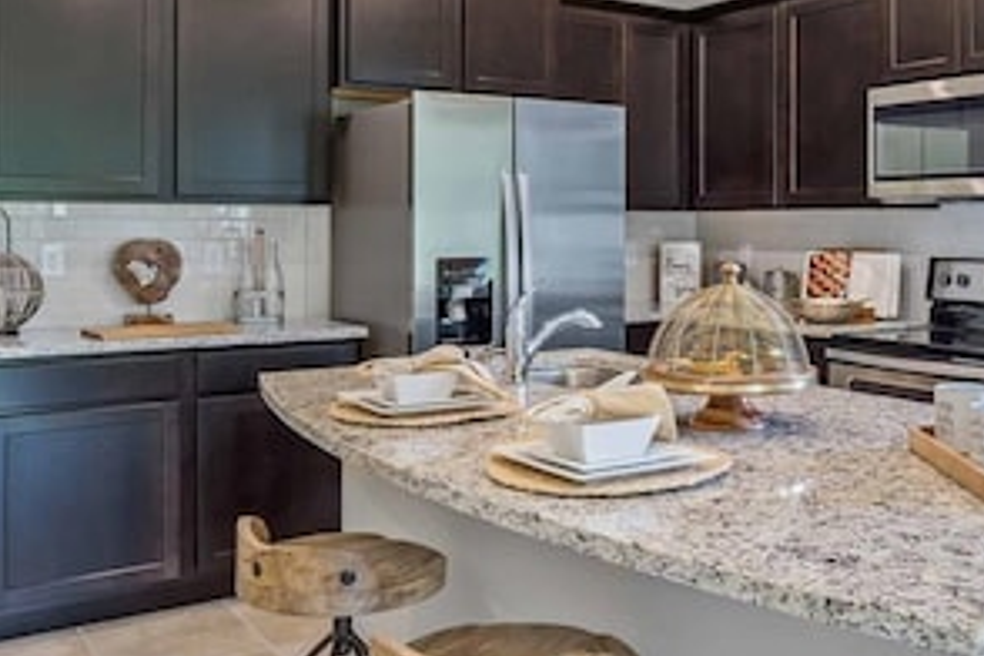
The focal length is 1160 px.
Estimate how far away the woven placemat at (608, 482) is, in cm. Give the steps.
Opposite edges: (486, 476), (727, 472)
True size ≈ 34.0 cm
Size in the image = √((727 - 486)² + (476 - 472)²) = 241 px
Depth = focal length · true size / size in the image = 1160 · 34.0 / 241 = 163.7 cm
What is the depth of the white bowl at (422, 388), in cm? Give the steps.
Opposite edges: (377, 386), (458, 382)
True size ≈ 15.3 cm
Size in the image = √((458 - 377)² + (386 - 382)²) = 81 px
Depth = focal length · true size / size in the image = 1160 · 15.3 / 81 = 219.1 cm
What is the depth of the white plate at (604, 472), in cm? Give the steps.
Opposite edges: (493, 455), (707, 458)
True size ≈ 31.2 cm
Size in the image = √((707 - 493)² + (458 - 455)²) = 214 px
Depth = focal length · true size / size in the image = 1160 · 31.2 / 214 = 169.1 cm
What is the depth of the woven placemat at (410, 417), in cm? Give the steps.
Opposite edges: (327, 415), (510, 416)
True size ≈ 34.1 cm
Size in the image = √((510 - 327)² + (416 - 415)²) = 183 px
Depth = focal length · true size / size in the image = 1160 · 34.1 / 183 = 216.2 cm
